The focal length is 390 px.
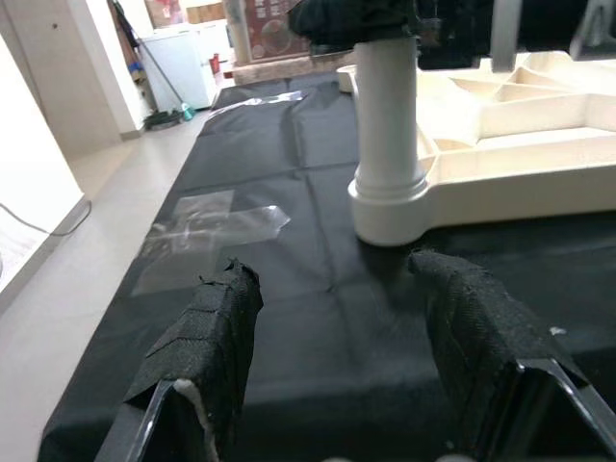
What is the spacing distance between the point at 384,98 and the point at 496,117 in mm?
229

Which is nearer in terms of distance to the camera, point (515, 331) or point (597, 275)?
point (515, 331)

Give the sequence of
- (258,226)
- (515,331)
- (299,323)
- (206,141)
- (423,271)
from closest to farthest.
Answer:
(515,331), (423,271), (299,323), (258,226), (206,141)

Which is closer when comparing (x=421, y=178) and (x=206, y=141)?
(x=421, y=178)

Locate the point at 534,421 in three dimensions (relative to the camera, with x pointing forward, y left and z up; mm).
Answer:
(61, -34, -29)

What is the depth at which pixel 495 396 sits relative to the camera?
0.211 feet

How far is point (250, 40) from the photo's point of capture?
120.5cm

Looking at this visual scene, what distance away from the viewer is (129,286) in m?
0.271

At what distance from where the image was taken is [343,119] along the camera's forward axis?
543 mm

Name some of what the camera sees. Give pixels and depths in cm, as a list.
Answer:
- socket (390, 206): 25.3 cm

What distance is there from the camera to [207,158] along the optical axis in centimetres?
48.3

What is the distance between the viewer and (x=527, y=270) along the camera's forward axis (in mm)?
228

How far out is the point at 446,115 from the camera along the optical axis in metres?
0.428

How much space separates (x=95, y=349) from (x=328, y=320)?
0.438 feet

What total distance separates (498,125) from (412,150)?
207mm

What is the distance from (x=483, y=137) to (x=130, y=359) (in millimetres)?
374

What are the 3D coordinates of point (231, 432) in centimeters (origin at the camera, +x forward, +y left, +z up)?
(7.6, 1.6, -3.9)

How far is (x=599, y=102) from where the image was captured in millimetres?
393
